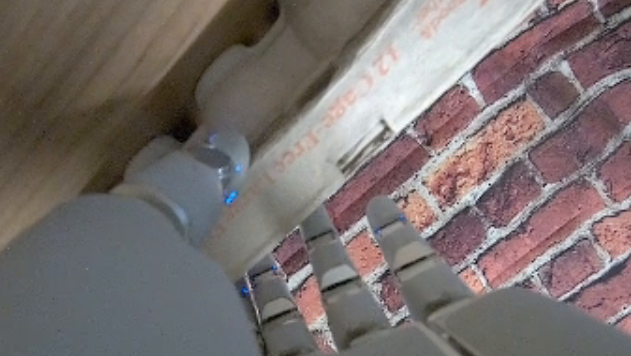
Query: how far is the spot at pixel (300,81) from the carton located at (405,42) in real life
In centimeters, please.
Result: Roughly 3.7 centimeters.
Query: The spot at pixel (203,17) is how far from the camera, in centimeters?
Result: Roughly 14.0 centimeters.
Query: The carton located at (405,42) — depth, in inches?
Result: Roughly 5.7 inches.
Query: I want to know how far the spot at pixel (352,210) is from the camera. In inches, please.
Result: Roughly 26.7 inches.
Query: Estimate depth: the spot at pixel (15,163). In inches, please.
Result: Roughly 4.2 inches.
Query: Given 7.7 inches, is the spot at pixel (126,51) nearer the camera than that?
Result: Yes.
